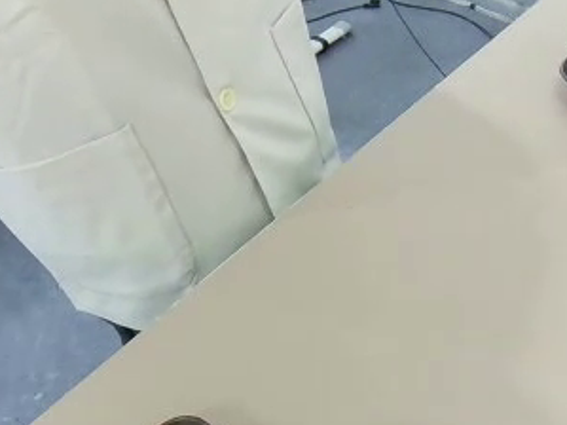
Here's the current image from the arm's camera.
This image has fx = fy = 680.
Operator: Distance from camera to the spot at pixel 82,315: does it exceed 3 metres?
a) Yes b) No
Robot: b) No
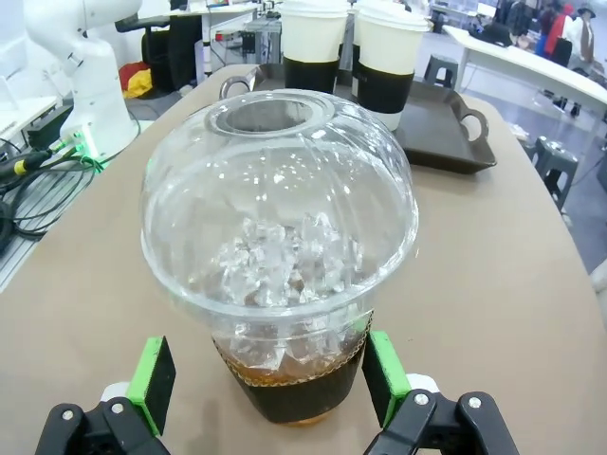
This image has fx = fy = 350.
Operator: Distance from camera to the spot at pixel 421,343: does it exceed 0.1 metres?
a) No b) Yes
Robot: b) Yes
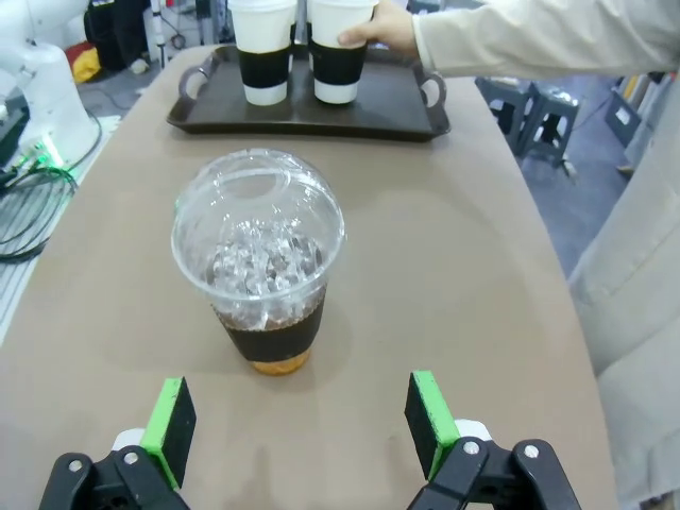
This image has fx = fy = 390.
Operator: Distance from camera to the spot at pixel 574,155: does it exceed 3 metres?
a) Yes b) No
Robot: b) No
